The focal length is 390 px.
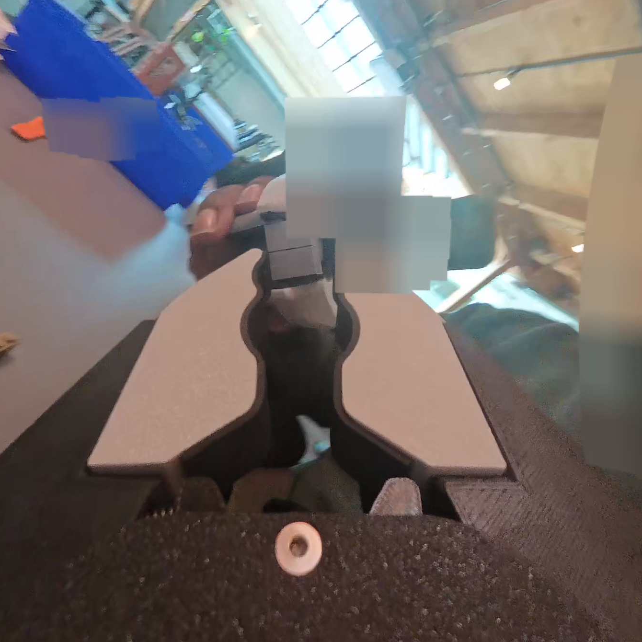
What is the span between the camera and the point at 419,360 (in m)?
0.085

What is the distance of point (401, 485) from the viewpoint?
6.3cm

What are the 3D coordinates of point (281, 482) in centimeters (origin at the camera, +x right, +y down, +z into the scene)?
(-3.5, 13.5, 34.5)

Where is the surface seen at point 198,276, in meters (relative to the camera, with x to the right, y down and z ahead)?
(-0.064, -0.024, 0.196)

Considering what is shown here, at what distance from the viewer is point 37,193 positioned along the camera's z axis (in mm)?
314

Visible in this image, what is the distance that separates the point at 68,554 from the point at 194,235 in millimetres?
131

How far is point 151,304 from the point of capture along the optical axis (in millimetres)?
353

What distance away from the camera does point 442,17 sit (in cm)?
379.3

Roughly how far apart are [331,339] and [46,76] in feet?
1.564

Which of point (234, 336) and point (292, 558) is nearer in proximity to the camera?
point (292, 558)

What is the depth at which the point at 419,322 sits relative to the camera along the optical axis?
0.095 m

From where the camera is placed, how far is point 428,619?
0.048 m

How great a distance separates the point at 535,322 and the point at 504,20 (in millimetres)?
3994

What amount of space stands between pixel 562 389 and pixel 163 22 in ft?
3.718

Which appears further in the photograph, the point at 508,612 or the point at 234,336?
the point at 234,336

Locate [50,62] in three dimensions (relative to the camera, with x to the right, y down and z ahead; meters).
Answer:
(-0.332, -0.318, 0.428)

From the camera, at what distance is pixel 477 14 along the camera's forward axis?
11.104 feet

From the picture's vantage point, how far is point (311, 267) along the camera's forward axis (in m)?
0.133

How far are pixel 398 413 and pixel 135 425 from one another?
0.156 ft

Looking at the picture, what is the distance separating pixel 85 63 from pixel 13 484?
0.569 m
